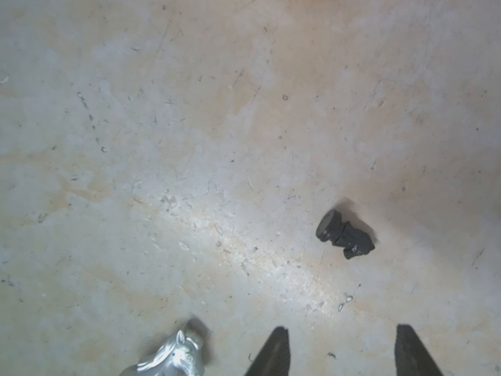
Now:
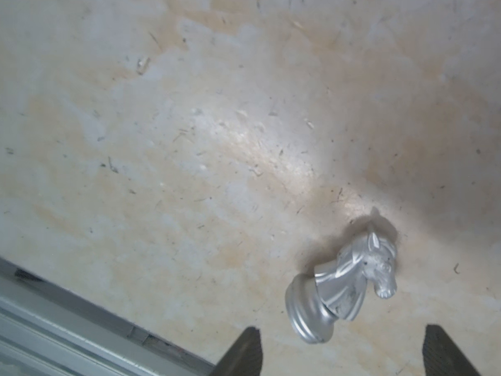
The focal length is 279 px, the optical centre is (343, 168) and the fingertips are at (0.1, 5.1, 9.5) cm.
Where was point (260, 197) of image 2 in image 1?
[113, 304]
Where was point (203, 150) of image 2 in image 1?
[75, 271]
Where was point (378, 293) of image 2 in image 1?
out of view
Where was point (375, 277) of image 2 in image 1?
[181, 365]
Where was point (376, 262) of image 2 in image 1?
[181, 353]
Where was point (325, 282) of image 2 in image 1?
[143, 371]
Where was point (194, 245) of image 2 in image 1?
[62, 343]
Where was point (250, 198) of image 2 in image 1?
[106, 305]
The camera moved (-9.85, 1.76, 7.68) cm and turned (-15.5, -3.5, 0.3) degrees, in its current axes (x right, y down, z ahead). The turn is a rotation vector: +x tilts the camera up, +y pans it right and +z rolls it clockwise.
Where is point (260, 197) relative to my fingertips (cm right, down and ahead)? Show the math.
Match in image 1: (113, 304)
Lens distortion: small
With the camera's turn undone = (113, 304) rotated by (15.5, 3.5, -0.3) degrees = (158, 217)
Shift in x = 158 - 260 = -102 px
Pixels from centre = 158 - 343 = -185 px
Depth = (focal length · move right - pixels from centre · move ahead) / shift = (279 · (-9.85) - (-185) · 7.68) / (-102) = (-2748.15 - (-1420.8)) / (-102) = -1327.35 / (-102) = 13.0 cm
Right of the camera ≈ -3.9 cm
Down from the camera ≈ 1.2 cm
Offset = (right, down, depth) - fingertips = (-3.9, 1.2, 13.0) - (0.1, 5.1, 9.5) = (-4.0, -3.9, 3.5) cm
Between the fingers? no
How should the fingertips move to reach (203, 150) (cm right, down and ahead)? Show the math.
Match in image 1: (75, 271)
Lens distortion: small
With the camera's turn undone = (75, 271) rotated by (15.5, 3.5, -0.3) degrees = (120, 189)
Shift in x = 120 - 203 = -83 px
Pixels from centre = 120 - 343 = -223 px
Depth = (focal length · move right - pixels from centre · move ahead) / shift = (279 · (-9.85) - (-223) · 7.68) / (-83) = (-2748.15 - (-1712.64)) / (-83) = -1035.51 / (-83) = 12.5 cm
Right of the camera = (x - centre x) · depth / focal length = (203 - 343) · 12.5 / 279 = -6.3 cm
Down from the camera = (y - centre y) · depth / focal length = (150 - 168) · 12.5 / 279 = -0.8 cm
Offset = (right, down, depth) - fingertips = (-6.3, -0.8, 12.5) - (0.1, 5.1, 9.5) = (-6.4, -5.9, 3.0) cm
Between the fingers? no
